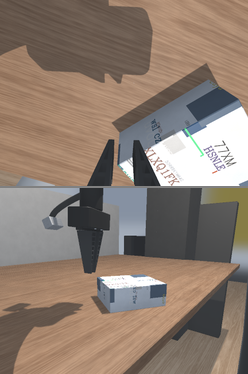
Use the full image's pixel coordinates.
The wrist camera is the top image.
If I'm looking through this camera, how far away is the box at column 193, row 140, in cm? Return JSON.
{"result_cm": 17.0}
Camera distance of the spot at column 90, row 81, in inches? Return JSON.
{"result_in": 8.4}
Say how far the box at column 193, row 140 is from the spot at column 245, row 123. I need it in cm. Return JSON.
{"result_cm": 5.3}
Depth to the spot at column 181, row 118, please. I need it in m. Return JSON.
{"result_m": 0.181}
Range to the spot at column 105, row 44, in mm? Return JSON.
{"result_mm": 196}
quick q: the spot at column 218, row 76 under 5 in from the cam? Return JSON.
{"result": false}
